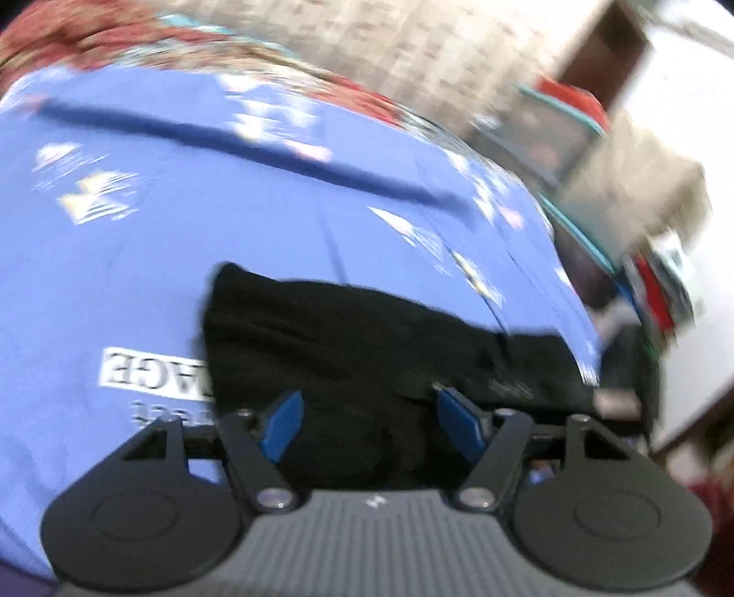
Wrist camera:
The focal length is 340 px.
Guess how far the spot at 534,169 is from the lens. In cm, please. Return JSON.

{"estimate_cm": 107.9}

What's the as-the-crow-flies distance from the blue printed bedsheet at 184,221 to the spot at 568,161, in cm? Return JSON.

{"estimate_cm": 119.1}

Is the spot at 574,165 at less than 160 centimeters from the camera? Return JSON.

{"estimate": true}

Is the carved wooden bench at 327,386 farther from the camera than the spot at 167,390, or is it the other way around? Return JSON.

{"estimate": null}

